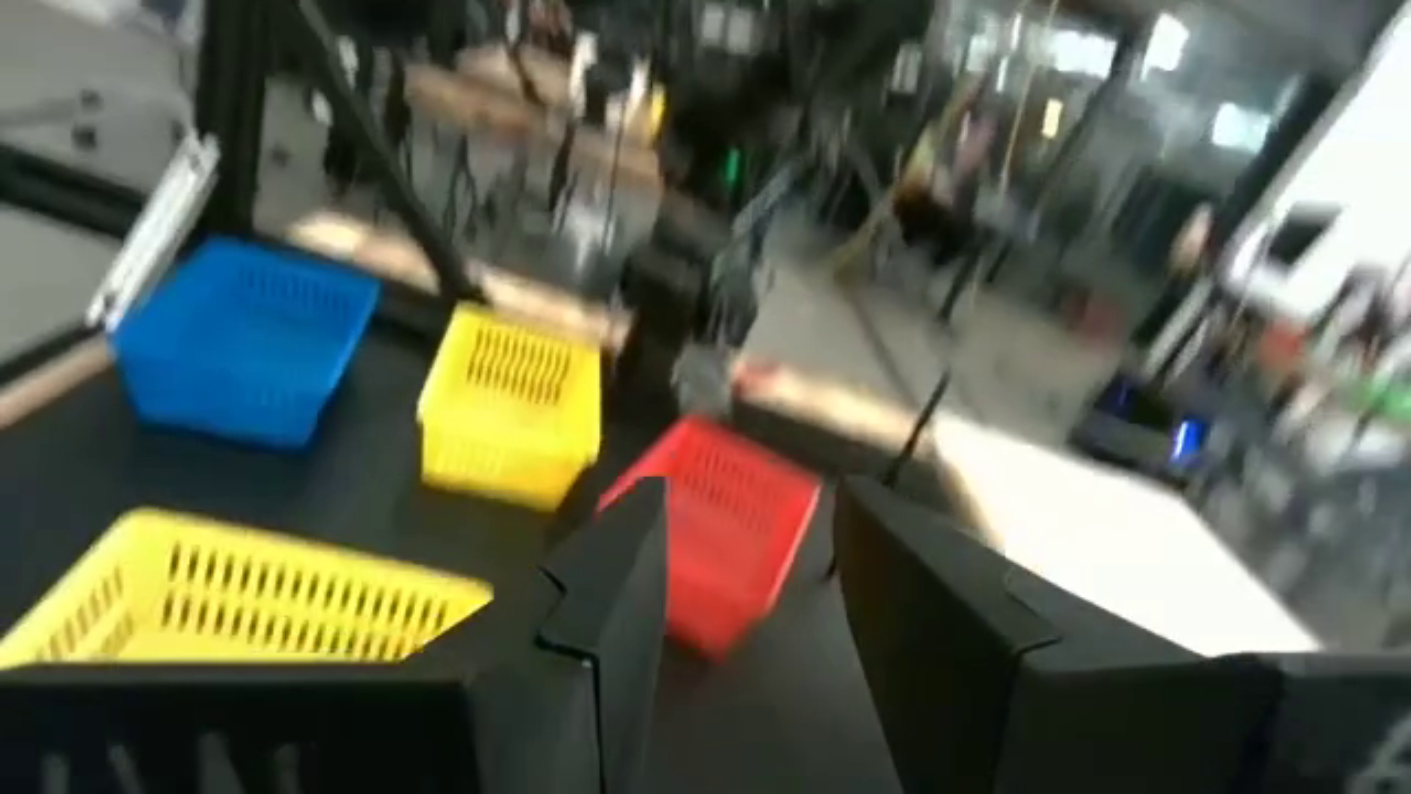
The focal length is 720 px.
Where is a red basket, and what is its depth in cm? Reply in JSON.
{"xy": [741, 497], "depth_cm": 53.1}
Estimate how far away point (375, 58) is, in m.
1.499
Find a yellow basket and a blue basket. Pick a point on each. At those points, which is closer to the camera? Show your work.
Yellow basket: at (188, 587), depth ≈ 31.0 cm
Blue basket: at (237, 342), depth ≈ 50.3 cm
Comparison: 31.0 < 50.3
Closer: yellow basket
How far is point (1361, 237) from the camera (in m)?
3.198
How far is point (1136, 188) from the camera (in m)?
4.047
